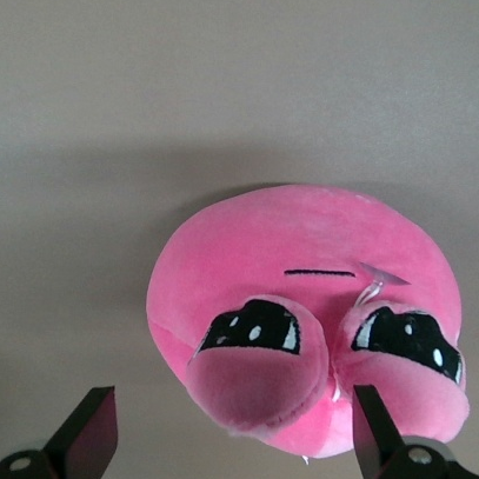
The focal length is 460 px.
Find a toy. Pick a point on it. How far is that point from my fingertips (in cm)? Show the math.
Where the fingertips would meet: at (234, 397), depth ≈ 16.4 cm
Toy: at (293, 294), depth ≈ 20.7 cm
Forward = object depth - fingertip depth = 20.7 - 16.4 = 4.3 cm
Right of the fingertips ≈ 2.4 cm
Down from the fingertips ≈ -3.1 cm
Distance = √(forward² + right² + down²) = √(4.3² + 2.4² + (-3.1)²) = 5.8 cm
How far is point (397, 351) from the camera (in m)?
0.175
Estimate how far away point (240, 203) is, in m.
0.270
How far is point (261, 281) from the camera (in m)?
0.214
